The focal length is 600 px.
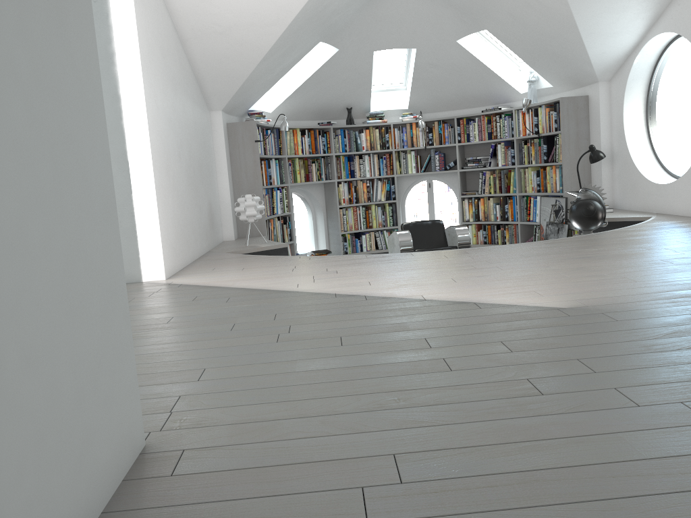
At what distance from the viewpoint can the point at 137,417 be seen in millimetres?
1490

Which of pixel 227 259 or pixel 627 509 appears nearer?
pixel 627 509

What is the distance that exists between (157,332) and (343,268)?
1675 mm

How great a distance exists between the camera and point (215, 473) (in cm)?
135

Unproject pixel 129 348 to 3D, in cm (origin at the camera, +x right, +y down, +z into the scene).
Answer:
(-53, 27, 148)

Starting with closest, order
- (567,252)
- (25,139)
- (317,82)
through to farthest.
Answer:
1. (25,139)
2. (567,252)
3. (317,82)

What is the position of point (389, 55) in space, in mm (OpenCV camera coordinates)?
(1593, -6685, 21556)

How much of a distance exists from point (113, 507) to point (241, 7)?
15.4 ft

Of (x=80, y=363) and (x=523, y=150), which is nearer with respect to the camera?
(x=80, y=363)

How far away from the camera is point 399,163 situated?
8990mm

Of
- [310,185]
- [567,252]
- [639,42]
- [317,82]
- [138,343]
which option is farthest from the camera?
[310,185]

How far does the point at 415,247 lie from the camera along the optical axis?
7080 millimetres

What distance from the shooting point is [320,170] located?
8589 millimetres

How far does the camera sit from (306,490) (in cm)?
125

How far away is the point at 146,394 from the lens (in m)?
1.91

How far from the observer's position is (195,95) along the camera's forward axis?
19.5 ft

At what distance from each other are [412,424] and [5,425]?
37.2 inches

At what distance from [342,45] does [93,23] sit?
644cm

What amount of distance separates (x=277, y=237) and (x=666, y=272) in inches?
209

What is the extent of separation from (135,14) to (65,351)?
358 cm

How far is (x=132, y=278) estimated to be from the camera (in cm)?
429

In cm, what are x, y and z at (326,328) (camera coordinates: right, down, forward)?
(-8, 38, 256)

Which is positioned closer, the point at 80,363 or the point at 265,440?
the point at 80,363
